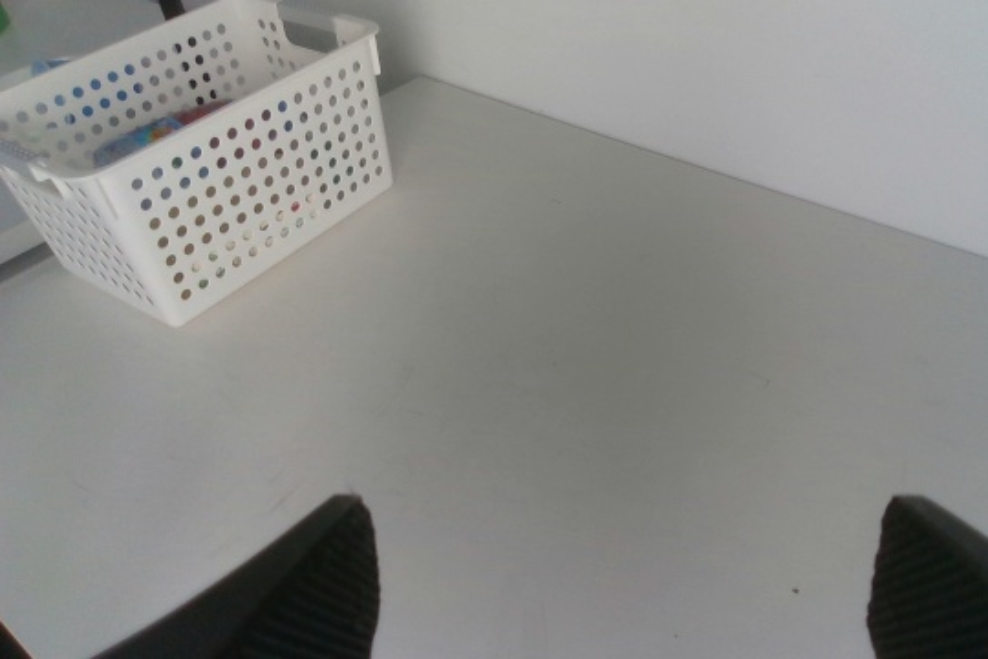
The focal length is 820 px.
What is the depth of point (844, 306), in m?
0.599
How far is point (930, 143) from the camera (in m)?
0.626
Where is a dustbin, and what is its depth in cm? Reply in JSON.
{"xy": [236, 202], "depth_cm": 61.3}
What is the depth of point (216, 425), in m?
0.545
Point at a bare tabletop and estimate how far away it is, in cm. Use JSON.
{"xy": [619, 313], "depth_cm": 60.9}
